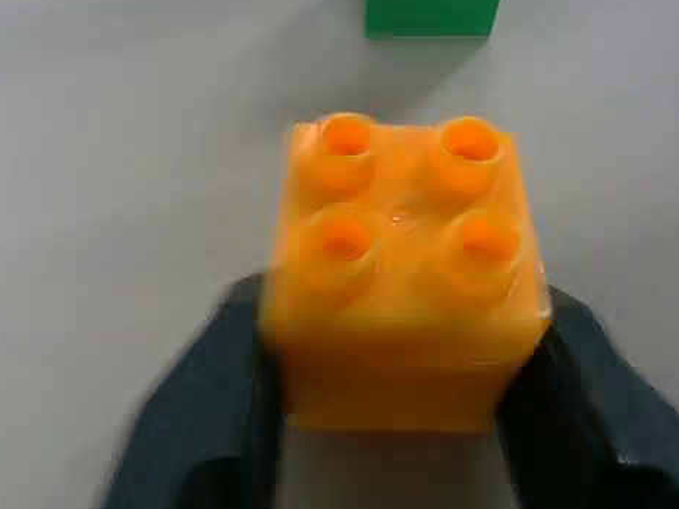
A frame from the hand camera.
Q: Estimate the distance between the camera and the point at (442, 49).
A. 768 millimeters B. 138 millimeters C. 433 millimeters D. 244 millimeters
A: B. 138 millimeters
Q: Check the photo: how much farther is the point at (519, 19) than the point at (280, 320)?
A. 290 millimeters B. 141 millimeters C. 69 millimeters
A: C. 69 millimeters
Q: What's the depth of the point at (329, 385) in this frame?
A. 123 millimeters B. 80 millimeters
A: B. 80 millimeters
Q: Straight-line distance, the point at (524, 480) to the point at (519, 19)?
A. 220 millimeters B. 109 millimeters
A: B. 109 millimeters
